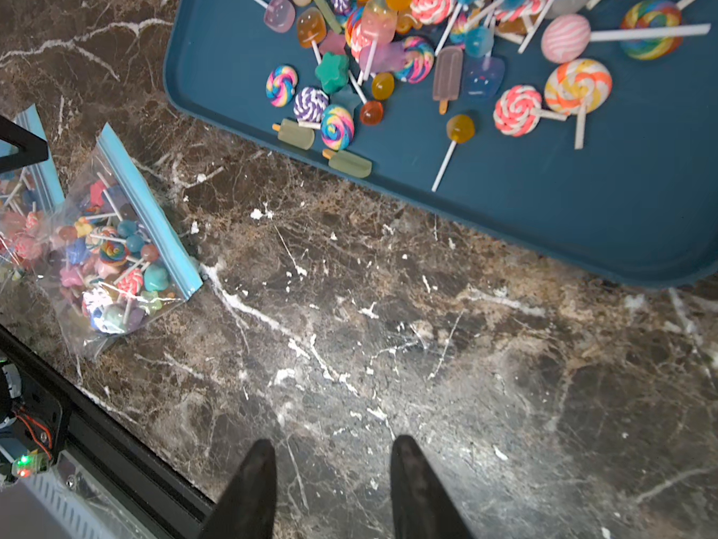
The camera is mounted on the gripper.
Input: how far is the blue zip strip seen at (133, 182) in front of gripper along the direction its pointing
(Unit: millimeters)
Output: 235 millimeters
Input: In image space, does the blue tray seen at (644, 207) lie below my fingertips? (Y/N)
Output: N
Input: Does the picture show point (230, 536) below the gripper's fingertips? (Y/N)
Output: Y
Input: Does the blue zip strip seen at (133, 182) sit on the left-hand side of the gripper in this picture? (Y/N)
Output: Y
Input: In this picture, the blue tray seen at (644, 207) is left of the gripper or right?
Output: right
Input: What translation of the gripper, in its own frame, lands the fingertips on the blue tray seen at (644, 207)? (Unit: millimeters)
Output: right 153 millimeters, up 28 millimeters and forward 105 millimeters
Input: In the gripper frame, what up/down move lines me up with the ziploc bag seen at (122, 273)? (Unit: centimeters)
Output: down 6.2 centimeters
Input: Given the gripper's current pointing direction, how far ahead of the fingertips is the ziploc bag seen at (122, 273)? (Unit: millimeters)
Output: 198 millimeters
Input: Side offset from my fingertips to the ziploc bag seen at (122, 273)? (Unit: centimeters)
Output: left 17.8 centimeters
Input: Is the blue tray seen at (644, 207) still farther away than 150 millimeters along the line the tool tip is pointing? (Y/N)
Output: N
